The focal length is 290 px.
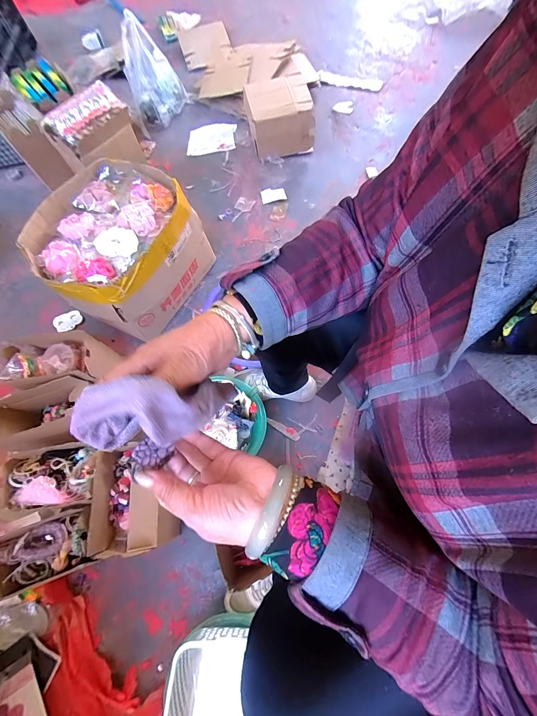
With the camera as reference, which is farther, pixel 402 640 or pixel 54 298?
pixel 54 298

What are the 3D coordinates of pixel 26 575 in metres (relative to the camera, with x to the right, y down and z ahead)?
(-0.461, 0.419, 0.553)

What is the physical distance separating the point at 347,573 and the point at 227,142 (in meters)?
1.526

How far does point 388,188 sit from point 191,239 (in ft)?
2.182

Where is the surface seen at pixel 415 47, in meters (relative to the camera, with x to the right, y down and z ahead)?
(0.727, -1.512, 1.464)

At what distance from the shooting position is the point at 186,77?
1464 millimetres

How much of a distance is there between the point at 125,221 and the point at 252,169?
2.214ft

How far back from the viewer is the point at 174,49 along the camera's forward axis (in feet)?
5.312

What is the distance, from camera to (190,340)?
0.815 ft

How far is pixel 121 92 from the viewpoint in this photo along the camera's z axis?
1570mm

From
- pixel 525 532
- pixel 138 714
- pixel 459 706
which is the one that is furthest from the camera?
pixel 138 714

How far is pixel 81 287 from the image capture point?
2.209ft

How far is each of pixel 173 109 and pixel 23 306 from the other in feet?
3.476

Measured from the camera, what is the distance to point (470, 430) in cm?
17.6

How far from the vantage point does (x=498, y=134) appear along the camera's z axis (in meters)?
0.176

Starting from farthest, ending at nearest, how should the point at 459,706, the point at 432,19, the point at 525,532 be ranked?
the point at 432,19 → the point at 459,706 → the point at 525,532

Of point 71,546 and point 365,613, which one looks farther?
point 71,546

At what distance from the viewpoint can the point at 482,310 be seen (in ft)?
0.499

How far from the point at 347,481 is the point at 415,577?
0.857ft

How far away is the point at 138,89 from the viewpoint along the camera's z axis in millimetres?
1303

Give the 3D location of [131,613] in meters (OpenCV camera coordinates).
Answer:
(-0.310, 0.582, 0.640)

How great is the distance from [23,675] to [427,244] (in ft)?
3.421

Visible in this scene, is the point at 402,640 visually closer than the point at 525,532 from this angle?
No
